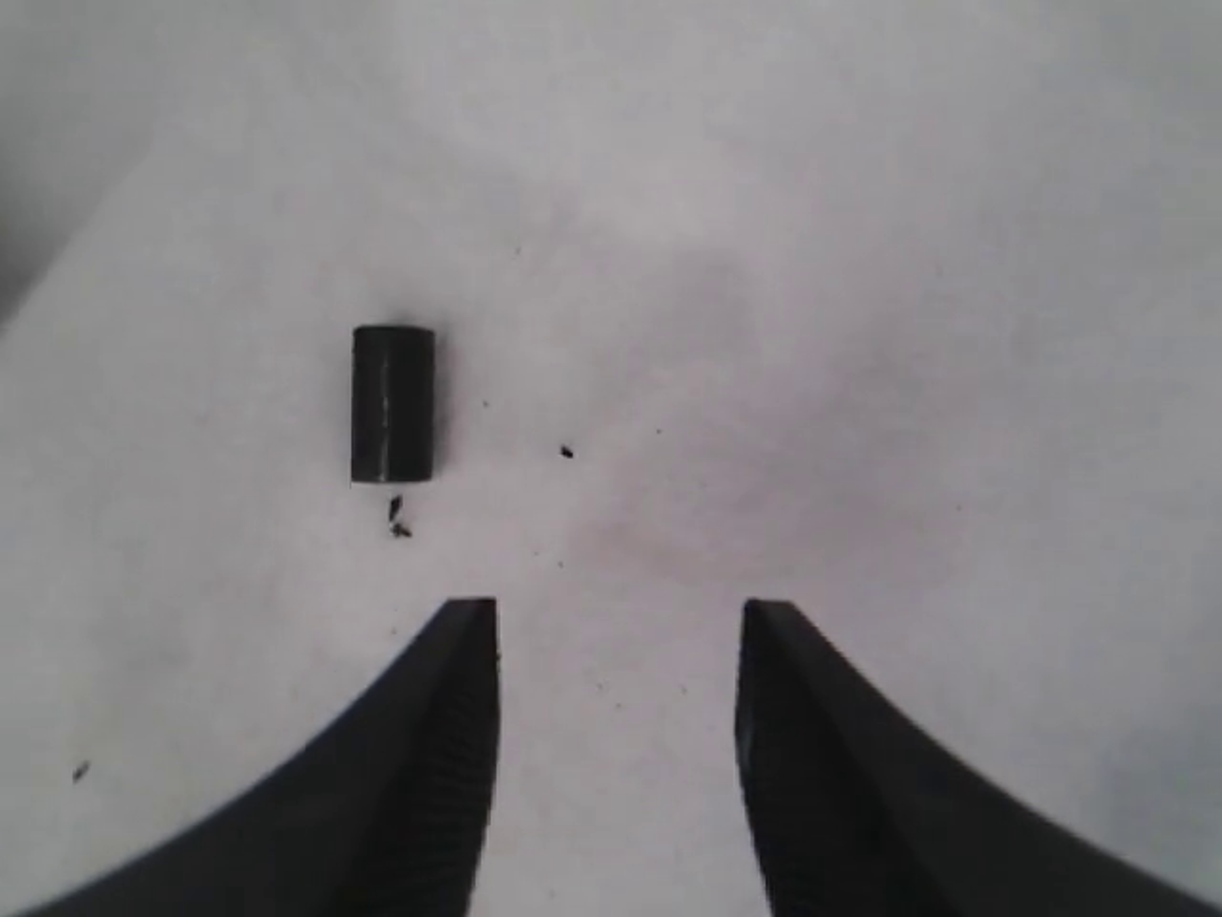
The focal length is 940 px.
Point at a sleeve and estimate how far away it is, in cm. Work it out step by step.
Location: (392, 402)
Endpoints: (394, 325), (394, 482)
Size in pixels = 482 − 325 = 157 px
Real size ≈ 3.8 cm
Distance = focal length × real size ÷ size in pixels = 940 × 3.8 ÷ 157 = 22.8 cm
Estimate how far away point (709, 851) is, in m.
0.256
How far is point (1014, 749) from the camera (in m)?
0.271
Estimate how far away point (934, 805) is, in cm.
7.3
